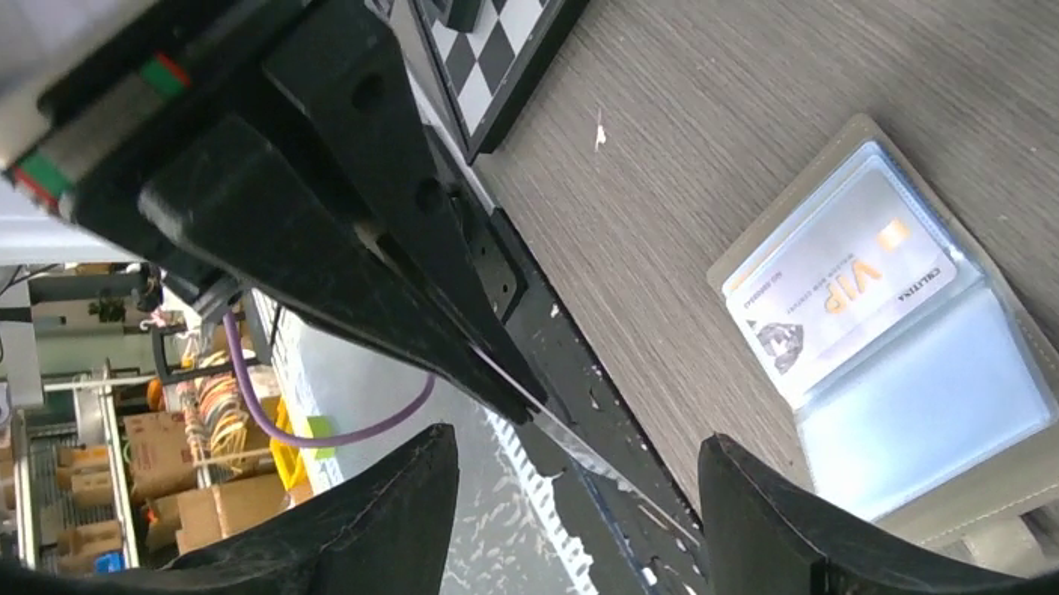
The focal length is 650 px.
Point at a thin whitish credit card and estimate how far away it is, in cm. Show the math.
Position in the image: (820, 292)
Endpoints: (752, 347), (915, 215)
Size in pixels = √((915 − 752)² + (347 − 215)²) = 210 px
Real size ≈ 8.9 cm
Distance from the camera = focal length × real size ÷ size in pixels = 650 × 8.9 ÷ 210 = 27.5 cm
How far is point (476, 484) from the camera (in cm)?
54.0
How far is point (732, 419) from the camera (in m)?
0.33
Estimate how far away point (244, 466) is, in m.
3.64
